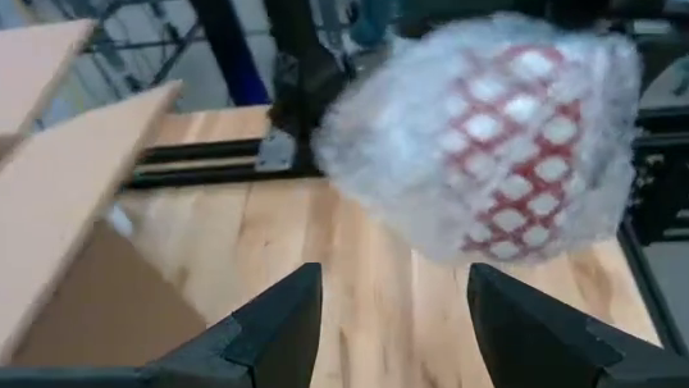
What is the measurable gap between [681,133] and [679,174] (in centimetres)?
5.5

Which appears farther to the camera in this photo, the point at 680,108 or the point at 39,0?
the point at 39,0

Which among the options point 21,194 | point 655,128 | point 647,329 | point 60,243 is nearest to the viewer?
point 60,243

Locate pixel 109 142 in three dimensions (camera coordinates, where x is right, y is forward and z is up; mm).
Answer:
(-106, 193, 23)

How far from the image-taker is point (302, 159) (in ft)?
2.044

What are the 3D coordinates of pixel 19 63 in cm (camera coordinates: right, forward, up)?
(-22.9, 30.5, 9.2)

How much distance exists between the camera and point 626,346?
0.200 feet

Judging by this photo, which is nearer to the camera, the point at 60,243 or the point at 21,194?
the point at 60,243

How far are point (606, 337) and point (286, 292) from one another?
0.058 metres

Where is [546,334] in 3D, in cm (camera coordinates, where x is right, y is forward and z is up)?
(3.4, 6.8, -2.4)

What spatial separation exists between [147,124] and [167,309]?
21.1cm

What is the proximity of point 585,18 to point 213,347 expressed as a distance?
233 mm

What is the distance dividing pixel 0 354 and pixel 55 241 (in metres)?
0.042

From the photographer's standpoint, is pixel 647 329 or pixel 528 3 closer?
pixel 528 3

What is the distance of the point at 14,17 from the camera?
853 millimetres

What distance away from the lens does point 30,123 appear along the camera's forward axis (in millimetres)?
261

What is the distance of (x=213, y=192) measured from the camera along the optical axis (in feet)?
2.070

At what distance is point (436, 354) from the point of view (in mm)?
408

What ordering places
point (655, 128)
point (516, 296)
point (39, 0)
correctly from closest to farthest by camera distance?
1. point (516, 296)
2. point (655, 128)
3. point (39, 0)

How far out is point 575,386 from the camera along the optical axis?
0.197ft

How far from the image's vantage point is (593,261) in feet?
1.469

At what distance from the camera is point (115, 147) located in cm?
18.4

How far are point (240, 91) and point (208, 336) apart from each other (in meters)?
0.932
